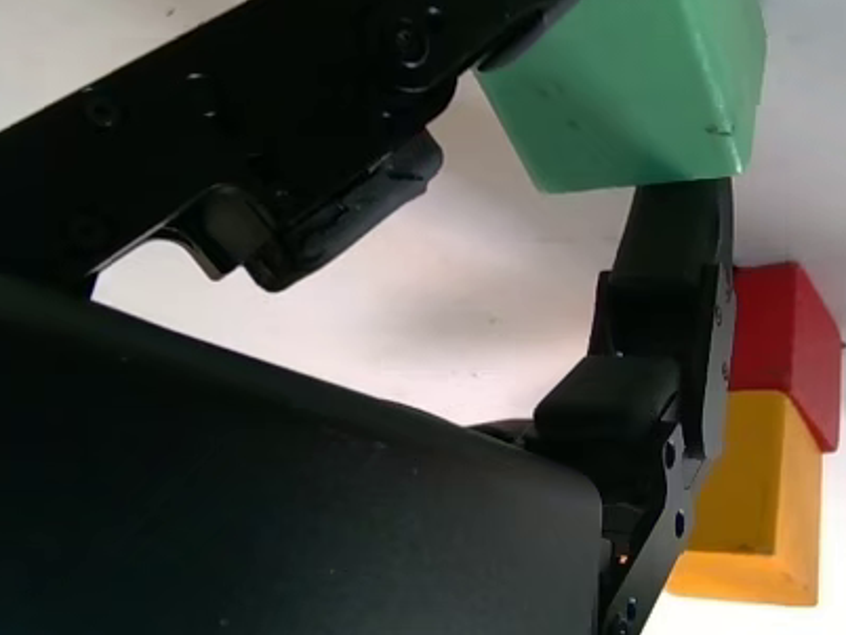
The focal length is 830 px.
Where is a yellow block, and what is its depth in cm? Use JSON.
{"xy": [752, 551], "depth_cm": 20.8}
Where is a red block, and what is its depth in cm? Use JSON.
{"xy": [790, 345], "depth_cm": 23.7}
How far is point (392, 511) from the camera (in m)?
0.071
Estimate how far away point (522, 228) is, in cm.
27.7
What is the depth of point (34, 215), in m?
0.071
